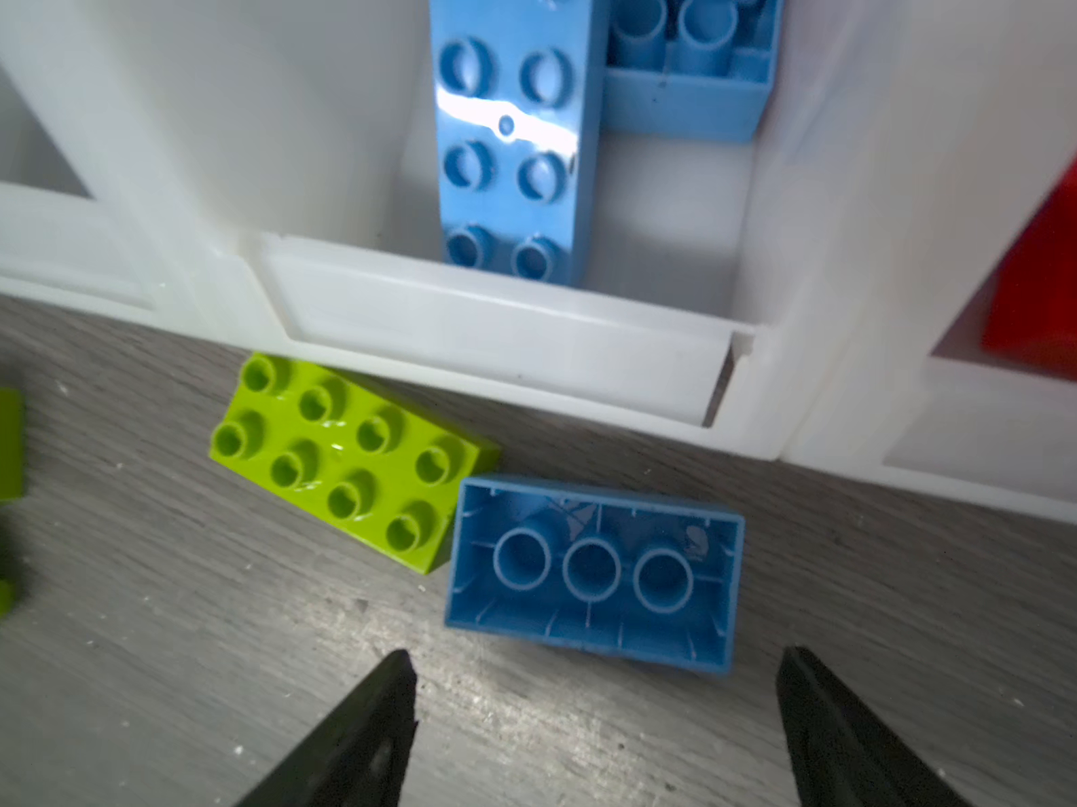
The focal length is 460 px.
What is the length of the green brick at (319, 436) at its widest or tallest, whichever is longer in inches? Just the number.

2.5

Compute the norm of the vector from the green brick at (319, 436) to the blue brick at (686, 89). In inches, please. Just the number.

4.6

